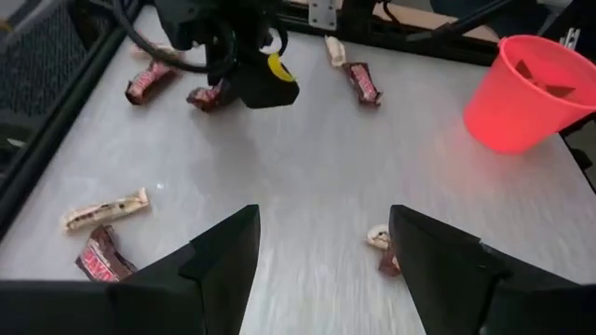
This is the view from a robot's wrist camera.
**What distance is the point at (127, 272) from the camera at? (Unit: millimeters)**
260 millimeters

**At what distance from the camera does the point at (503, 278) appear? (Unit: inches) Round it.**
2 inches

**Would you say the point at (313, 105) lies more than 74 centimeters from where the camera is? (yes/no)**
No

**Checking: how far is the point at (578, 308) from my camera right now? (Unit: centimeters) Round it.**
4 centimeters

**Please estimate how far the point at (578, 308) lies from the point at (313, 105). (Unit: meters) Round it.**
0.42 meters

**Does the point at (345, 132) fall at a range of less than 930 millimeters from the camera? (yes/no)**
Yes

